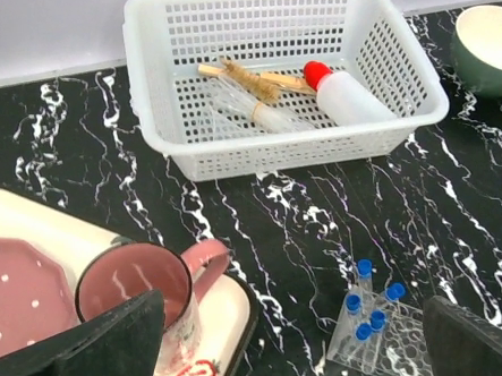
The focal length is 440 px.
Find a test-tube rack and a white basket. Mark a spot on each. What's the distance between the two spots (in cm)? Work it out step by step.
Test-tube rack: at (401, 362), depth: about 46.1 cm
White basket: at (267, 26), depth: about 60.9 cm
Gap in the image plane: about 45.2 cm
Depth gap = 60.9 - 46.1 = 14.8 cm
Distance = sqrt(gap in the image plane^2 + depth gap^2) = sqrt(45.2^2 + 14.8^2) = 47.6 cm
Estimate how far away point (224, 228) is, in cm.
51.4
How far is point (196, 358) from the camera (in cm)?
43.4
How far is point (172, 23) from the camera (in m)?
0.568
